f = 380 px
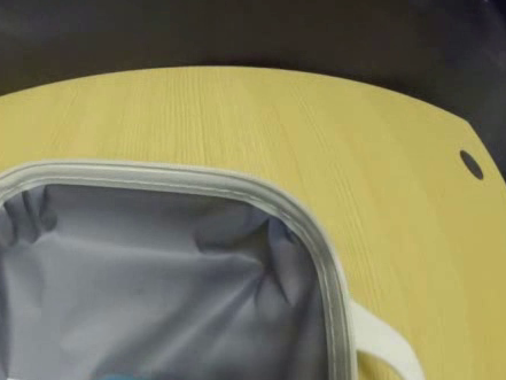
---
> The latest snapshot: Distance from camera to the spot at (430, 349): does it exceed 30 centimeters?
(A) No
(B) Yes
A
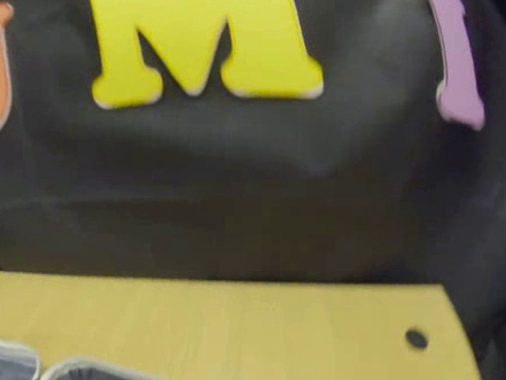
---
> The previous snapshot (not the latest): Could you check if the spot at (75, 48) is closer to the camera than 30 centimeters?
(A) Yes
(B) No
B
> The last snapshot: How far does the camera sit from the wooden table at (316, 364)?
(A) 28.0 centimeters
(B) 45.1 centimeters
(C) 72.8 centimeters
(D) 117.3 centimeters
B
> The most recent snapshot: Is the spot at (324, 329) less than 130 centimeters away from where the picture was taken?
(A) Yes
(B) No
A
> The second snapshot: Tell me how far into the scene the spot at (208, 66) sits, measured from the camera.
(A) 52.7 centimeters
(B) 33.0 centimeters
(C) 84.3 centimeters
A
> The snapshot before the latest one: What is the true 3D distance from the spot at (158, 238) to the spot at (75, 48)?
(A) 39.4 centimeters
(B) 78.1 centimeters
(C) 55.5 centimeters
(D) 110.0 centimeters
A
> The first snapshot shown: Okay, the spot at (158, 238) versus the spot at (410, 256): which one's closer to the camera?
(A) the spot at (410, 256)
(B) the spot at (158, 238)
B
